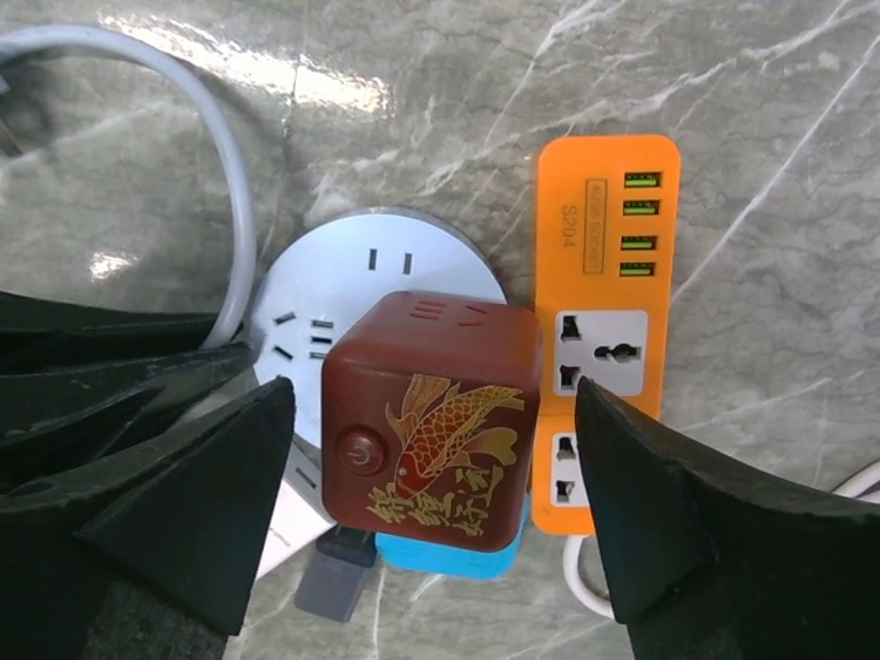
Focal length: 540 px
Please estimate how far the round pale-blue socket disc seen at column 356, row 261 lies ahead of the gripper tips along its pointing axis. Answer: 62 mm.
What's the distance from the claw tips to the orange power strip seen at column 605, row 345? Answer: 85 mm.
Fingertip proximity: the dark red cube plug seen at column 433, row 411 or the grey plug seen at column 337, row 578? Answer: The dark red cube plug.
Sideways, where's the blue adapter seen at column 440, row 557 compared to the fingertips? Answer: 1 mm to the right.
sideways move needed to align with the round pale-blue socket disc seen at column 356, row 261? Answer: 29 mm to the left.
In this picture, how far from the camera is the blue adapter seen at column 440, row 557? Answer: 246 mm.
